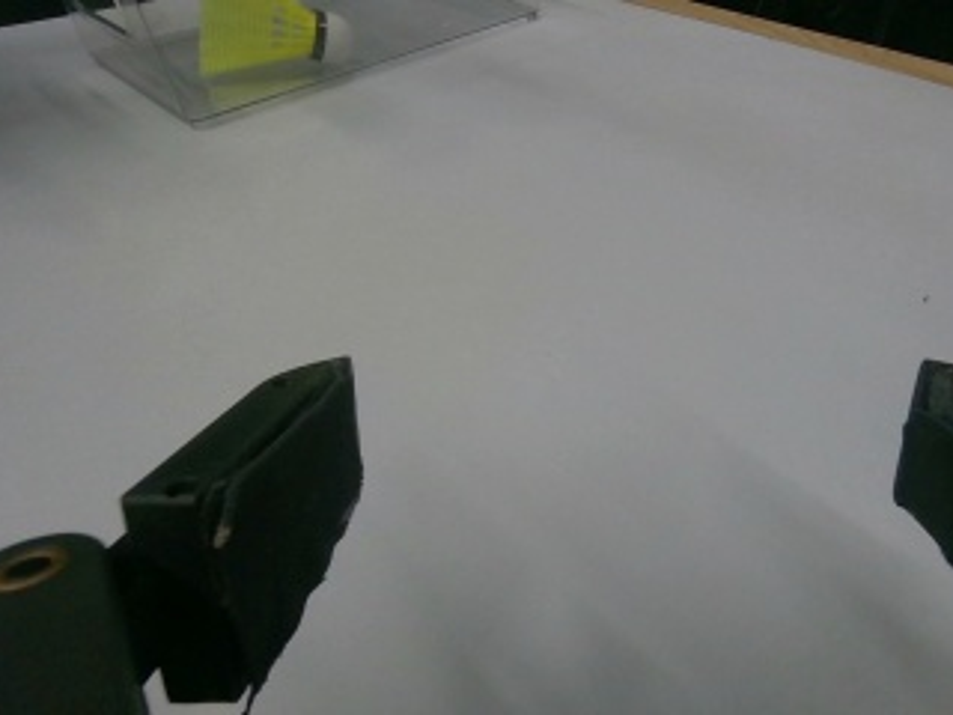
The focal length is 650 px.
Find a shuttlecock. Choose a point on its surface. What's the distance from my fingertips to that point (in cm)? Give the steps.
Where the fingertips would meet: at (613, 394), depth ~ 11.2 cm
Shuttlecock: at (257, 34), depth ~ 35.0 cm
Ahead = object depth - fingertip depth = 35.0 - 11.2 = 23.8 cm
Right of the fingertips ~ -17.4 cm
Down from the fingertips ~ -18.2 cm
Total distance = sqrt(ahead**2 + right**2 + down**2) = sqrt(23.8**2 + (-17.4)**2 + (-18.2)**2) = 34.6 cm
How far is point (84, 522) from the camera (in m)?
0.166
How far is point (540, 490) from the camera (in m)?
0.172
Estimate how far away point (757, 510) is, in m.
0.165
